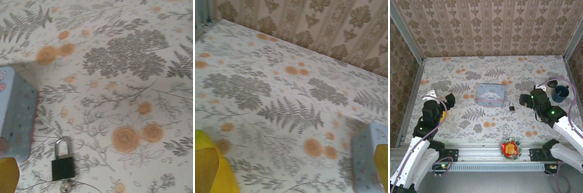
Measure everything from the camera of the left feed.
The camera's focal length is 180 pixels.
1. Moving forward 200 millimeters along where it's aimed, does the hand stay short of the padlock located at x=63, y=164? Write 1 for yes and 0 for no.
0
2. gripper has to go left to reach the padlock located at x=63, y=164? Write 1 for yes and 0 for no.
1
